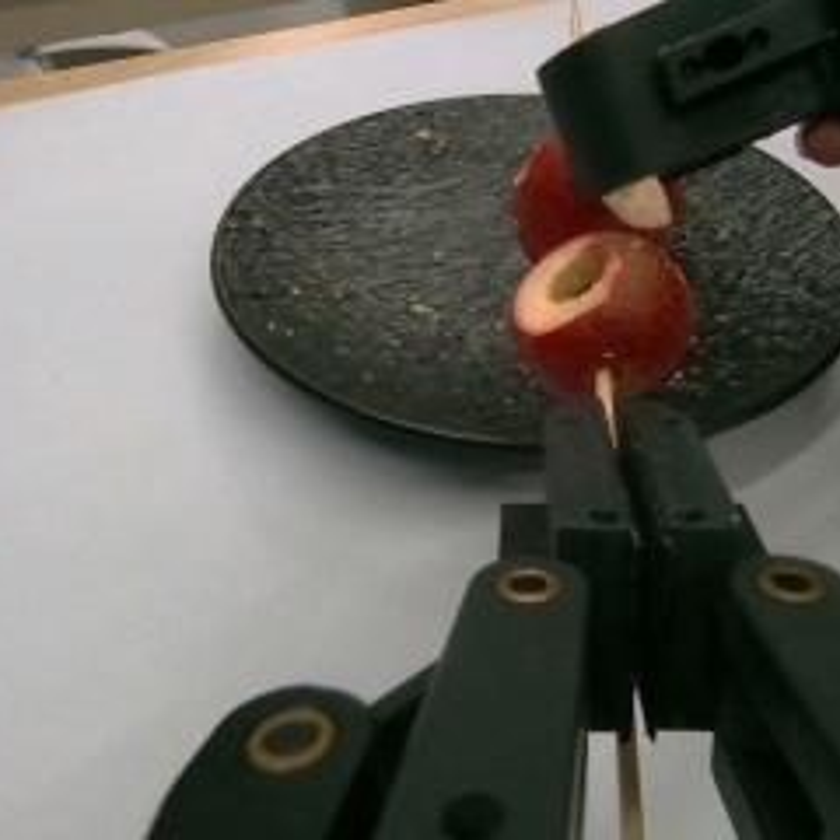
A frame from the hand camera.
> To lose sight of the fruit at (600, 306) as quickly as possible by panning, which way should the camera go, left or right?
Left.
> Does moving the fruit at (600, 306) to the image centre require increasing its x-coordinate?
No.
